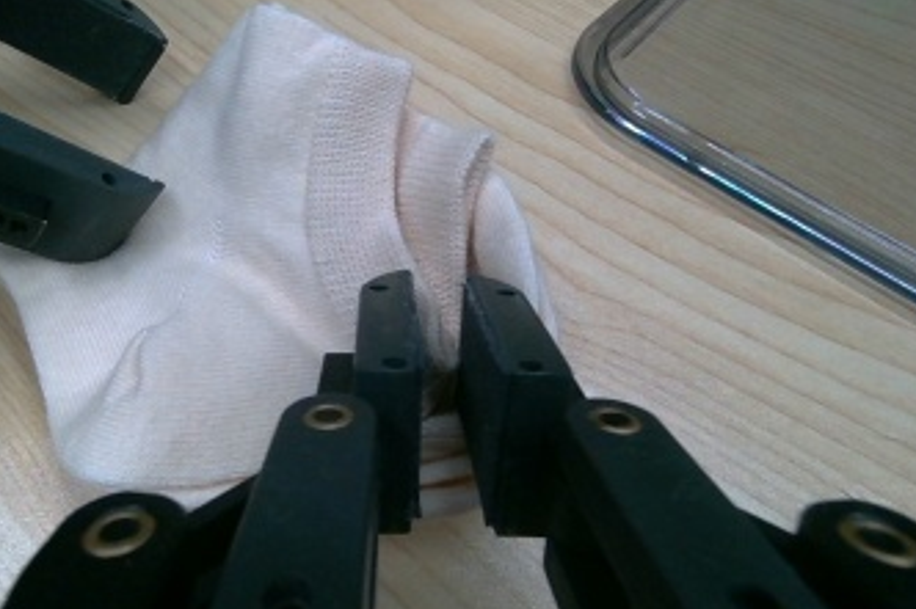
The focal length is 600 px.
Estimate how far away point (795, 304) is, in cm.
13.2
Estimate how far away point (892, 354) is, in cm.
12.7
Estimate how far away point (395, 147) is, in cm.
10.6
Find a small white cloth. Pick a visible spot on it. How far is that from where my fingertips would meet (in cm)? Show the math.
Where the fingertips would meet: at (435, 340), depth ≈ 11.2 cm
Small white cloth: at (329, 188), depth ≈ 10.3 cm
Ahead = object depth - fingertip depth = 10.3 - 11.2 = -0.9 cm
Right of the fingertips ≈ -1.9 cm
Down from the fingertips ≈ -2.7 cm
Total distance = √(ahead² + right² + down²) = √((-0.9)² + (-1.9)² + (-2.7)²) = 3.4 cm
